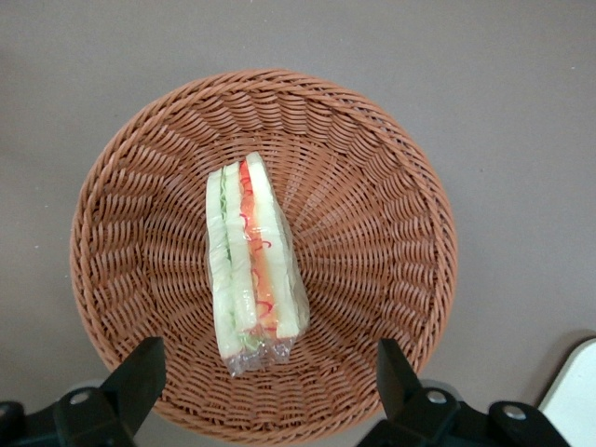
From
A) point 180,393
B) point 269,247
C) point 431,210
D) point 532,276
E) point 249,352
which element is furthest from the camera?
point 532,276

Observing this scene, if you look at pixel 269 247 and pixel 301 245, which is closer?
pixel 269 247

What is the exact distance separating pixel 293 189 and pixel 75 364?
10.51 inches

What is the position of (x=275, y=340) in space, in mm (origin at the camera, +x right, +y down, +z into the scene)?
(-14, 64, 206)

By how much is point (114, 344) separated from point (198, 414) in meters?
0.09

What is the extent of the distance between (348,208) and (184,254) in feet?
0.48

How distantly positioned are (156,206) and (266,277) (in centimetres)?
14.5

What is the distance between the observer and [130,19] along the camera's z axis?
297 millimetres

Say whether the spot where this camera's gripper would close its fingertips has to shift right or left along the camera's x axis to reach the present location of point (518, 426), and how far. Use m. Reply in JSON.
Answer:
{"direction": "right", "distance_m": 0.067}

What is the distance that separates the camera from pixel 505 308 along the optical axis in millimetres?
337

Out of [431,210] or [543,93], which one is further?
[543,93]

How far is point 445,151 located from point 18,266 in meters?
0.40

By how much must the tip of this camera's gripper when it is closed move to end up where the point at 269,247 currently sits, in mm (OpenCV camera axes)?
(-7, -41, 64)

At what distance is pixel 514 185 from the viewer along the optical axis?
0.32 meters

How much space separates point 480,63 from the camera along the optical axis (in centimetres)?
30.4

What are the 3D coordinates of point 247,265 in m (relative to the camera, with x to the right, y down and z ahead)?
(-0.033, 0.023, 0.221)

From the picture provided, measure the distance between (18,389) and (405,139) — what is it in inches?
16.42

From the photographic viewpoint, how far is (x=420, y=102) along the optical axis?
30.8 cm

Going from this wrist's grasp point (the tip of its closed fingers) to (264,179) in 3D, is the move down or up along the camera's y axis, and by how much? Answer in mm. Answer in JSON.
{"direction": "up", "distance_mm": 87}

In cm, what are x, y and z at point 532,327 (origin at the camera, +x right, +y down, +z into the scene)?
(22.0, 9.4, 34.0)

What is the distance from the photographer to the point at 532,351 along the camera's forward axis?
13.53 inches

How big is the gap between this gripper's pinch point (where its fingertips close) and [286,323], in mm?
44

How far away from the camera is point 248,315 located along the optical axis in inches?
8.06

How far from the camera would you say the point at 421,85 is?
1.005 feet

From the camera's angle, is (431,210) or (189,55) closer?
(431,210)

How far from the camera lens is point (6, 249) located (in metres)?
0.32

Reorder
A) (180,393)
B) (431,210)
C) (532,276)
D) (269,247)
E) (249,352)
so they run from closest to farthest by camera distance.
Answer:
(249,352) → (269,247) → (431,210) → (180,393) → (532,276)
